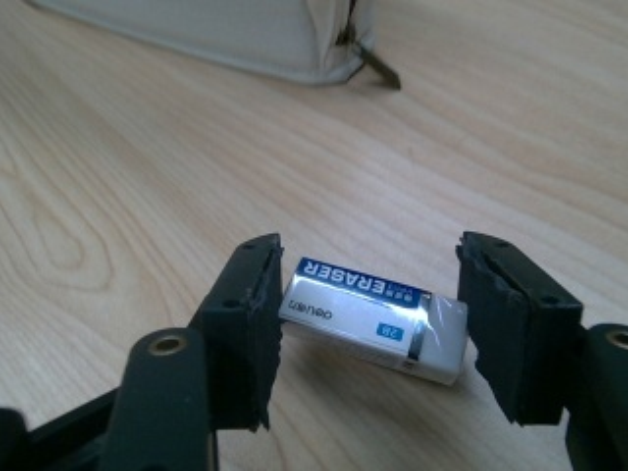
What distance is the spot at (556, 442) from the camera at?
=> about 0.098 m
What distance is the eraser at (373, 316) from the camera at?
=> about 0.083 m
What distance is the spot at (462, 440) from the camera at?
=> about 0.101 m
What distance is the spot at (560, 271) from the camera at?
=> about 0.123 m
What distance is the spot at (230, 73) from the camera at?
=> about 0.185 m
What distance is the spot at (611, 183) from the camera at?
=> about 0.138 m
